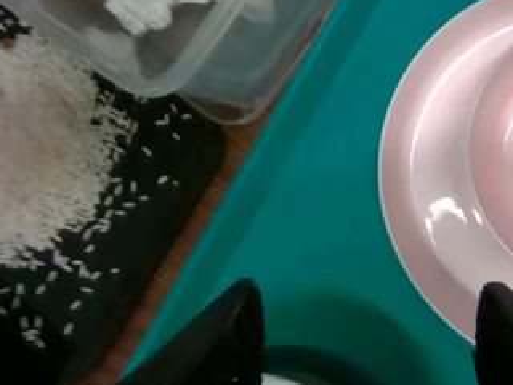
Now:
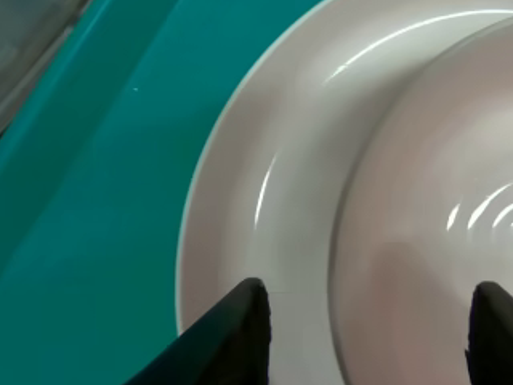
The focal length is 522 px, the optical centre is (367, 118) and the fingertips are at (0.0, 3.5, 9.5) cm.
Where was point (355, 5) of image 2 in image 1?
[470, 20]
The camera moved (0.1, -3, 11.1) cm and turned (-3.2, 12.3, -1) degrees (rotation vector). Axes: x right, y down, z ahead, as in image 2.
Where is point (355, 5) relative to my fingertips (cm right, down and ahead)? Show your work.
In image 1: (470, 20)
Lens distortion: small, but the shift is too small to rely on once the turn is undone
Depth by eye ≈ 15.1 cm
Right of the camera = (x - centre x) × depth / focal length = (355 - 367) × 15.1 / 522 = -0.3 cm
Down from the camera = (y - centre y) × depth / focal length = (5 - 118) × 15.1 / 522 = -3.3 cm
From the fingertips = (right, down, depth) - fingertips = (-0.3, -3.3, 15.1) - (0.0, 3.5, 9.5) = (-0.3, -6.8, 5.6) cm
Between the fingers? no
